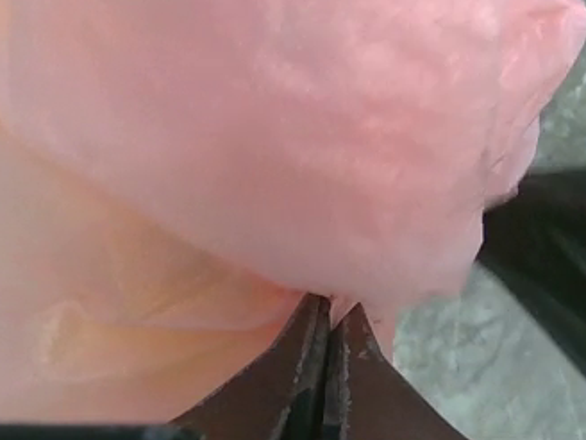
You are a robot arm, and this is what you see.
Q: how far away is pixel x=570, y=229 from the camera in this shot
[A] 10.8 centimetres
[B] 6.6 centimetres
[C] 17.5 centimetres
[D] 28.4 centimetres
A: [C]
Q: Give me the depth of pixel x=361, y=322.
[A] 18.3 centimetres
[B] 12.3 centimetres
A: [B]
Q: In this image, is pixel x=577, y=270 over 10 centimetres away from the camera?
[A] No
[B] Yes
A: [B]
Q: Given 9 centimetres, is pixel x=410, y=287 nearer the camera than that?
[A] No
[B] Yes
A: [A]
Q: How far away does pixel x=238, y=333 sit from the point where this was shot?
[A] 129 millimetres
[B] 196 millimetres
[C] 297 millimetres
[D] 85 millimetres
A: [B]
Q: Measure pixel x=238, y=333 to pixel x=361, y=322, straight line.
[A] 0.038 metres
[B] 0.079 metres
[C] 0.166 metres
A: [B]
